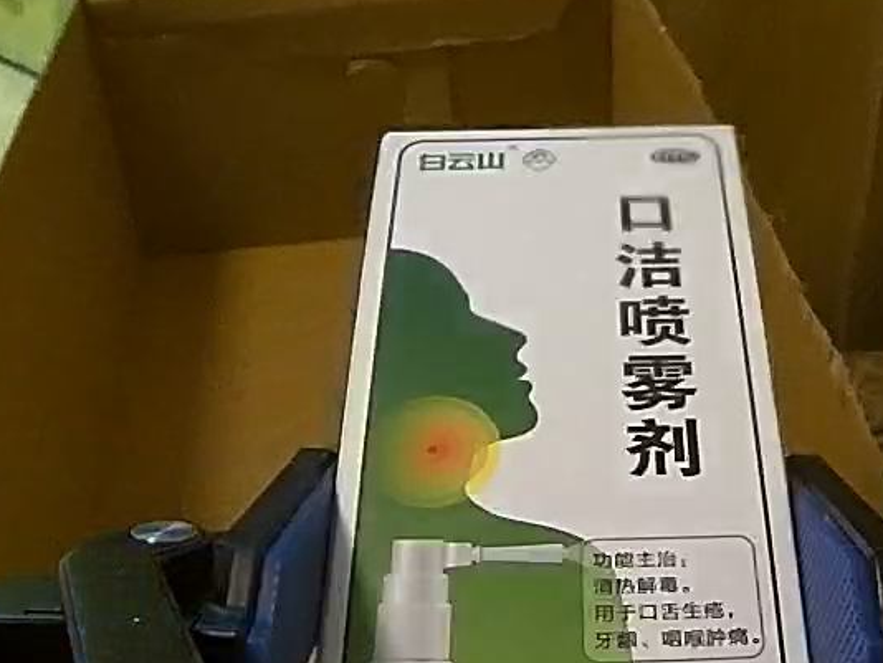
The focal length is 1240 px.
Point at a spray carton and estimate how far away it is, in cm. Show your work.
Position in the image: (581, 480)
Opposite edges: (338, 482), (783, 472)
Size in pixels = √((783 − 338)² + (482 − 472)²) = 445 px
True size ≈ 4.9 cm
Distance from the camera = focal length × true size / size in pixels = 1240 × 4.9 / 445 = 13.7 cm
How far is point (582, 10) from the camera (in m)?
0.486
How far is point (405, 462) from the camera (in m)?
0.136
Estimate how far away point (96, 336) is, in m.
0.418
